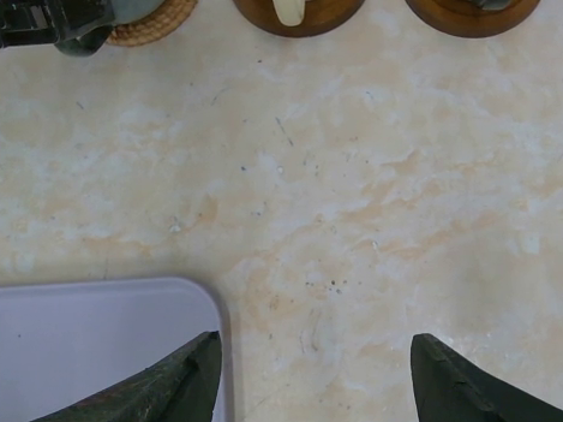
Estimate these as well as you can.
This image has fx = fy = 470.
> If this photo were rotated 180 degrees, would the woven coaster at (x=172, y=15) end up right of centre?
Yes.
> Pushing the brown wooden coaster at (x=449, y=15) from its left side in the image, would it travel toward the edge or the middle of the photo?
The edge.
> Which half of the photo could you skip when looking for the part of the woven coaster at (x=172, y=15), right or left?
Right.
